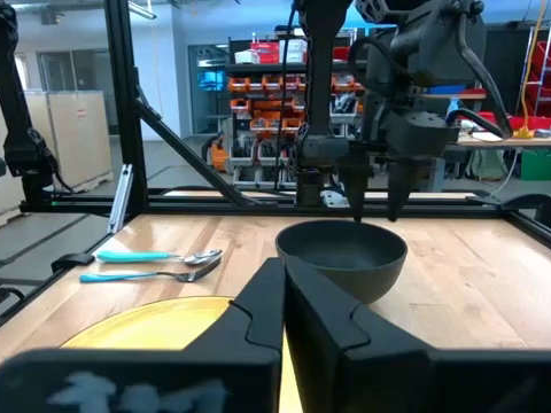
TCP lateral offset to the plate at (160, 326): 0.101 meters left
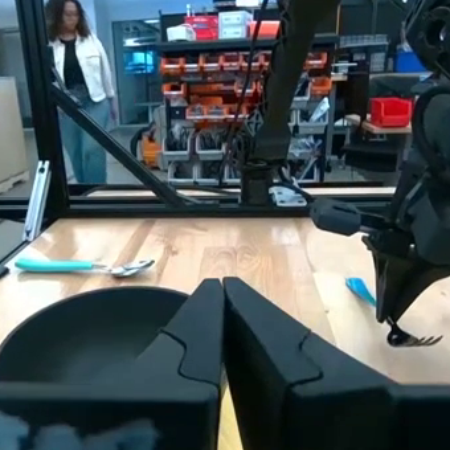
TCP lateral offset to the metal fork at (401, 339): 0.191 meters right
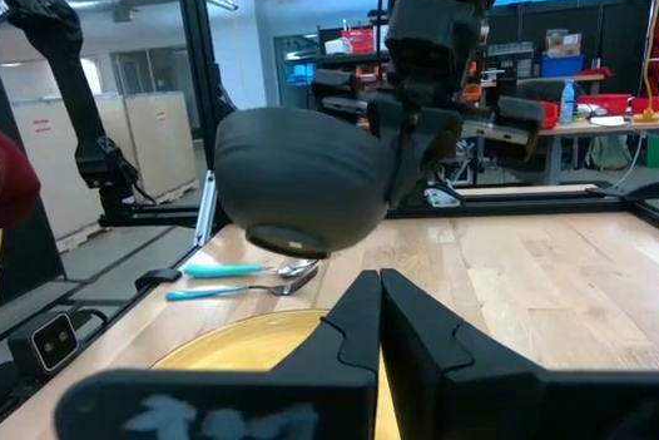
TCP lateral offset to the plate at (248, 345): 0.098 meters left
